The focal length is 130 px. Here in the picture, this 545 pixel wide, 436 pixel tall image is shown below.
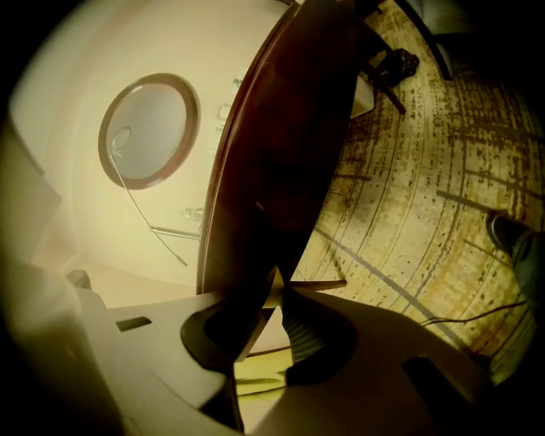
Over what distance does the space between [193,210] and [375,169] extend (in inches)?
45.63

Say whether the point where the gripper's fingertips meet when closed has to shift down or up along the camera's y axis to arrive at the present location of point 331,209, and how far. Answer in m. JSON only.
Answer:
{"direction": "up", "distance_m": 0.145}

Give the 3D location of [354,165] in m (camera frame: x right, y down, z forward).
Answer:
(0.567, -0.380, 0.742)

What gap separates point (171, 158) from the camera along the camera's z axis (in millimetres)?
621

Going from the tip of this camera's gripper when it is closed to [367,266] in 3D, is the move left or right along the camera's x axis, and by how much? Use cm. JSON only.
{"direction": "right", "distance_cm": 51.4}

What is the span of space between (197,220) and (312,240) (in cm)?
87.3

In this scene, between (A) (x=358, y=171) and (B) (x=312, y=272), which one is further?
(B) (x=312, y=272)

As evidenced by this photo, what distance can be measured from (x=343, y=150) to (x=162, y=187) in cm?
131.1

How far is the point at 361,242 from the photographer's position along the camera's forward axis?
0.627m

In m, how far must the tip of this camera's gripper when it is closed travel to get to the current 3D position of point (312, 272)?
0.949

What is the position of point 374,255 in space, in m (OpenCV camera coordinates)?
(0.528, 0.171, 0.543)

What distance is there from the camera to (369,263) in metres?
0.558

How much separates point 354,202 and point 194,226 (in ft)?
3.485

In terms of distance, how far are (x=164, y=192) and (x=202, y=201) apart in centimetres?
26.2

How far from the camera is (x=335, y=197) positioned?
86.7 cm

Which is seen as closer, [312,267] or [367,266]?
[367,266]

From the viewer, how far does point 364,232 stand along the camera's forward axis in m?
0.620

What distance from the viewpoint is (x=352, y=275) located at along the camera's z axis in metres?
0.627

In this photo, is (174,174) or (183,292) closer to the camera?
(174,174)

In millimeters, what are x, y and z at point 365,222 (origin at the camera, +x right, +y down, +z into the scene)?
(530, 6, 624)

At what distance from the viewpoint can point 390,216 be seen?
499 millimetres

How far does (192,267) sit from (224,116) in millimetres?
1073

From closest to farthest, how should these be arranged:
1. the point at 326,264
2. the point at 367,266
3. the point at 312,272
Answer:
the point at 367,266 < the point at 326,264 < the point at 312,272

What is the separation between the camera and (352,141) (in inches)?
30.20

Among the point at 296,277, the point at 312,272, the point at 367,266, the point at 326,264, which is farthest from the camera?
the point at 296,277

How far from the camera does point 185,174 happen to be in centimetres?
69.1

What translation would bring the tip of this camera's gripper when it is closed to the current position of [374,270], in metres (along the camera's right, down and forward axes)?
(0.528, 0.193, 0.417)
